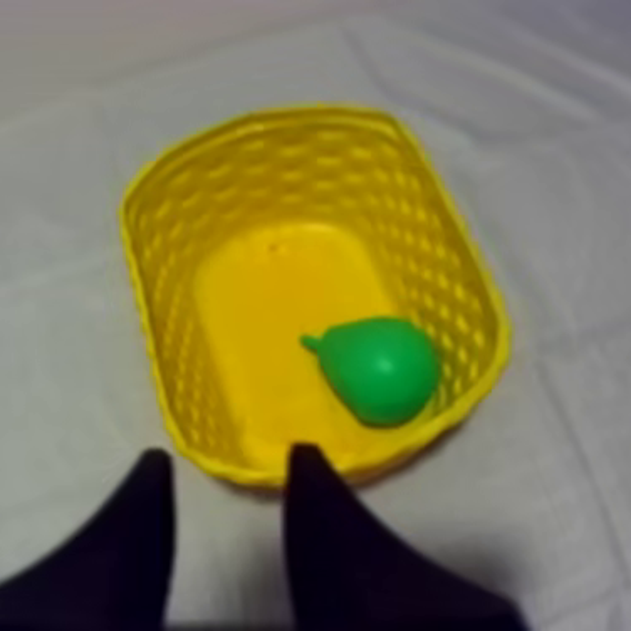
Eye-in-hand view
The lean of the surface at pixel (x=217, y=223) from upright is 9 degrees.
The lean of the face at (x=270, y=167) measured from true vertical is 4 degrees.
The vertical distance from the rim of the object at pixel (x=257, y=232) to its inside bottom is 10.2 centimeters.
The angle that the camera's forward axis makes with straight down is 26 degrees.
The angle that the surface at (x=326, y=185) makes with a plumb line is 12 degrees.
